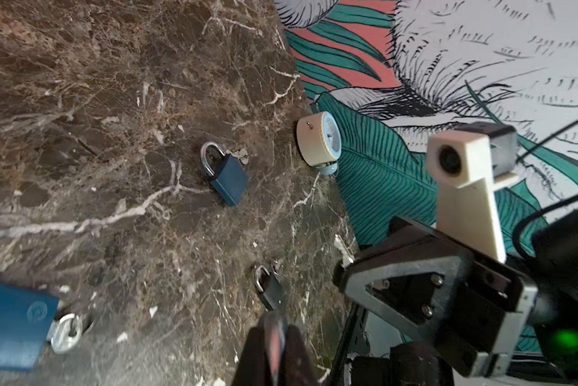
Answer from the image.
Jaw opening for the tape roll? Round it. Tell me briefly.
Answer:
3 inches wide.
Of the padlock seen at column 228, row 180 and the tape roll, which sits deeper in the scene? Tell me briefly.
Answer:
The tape roll is deeper.
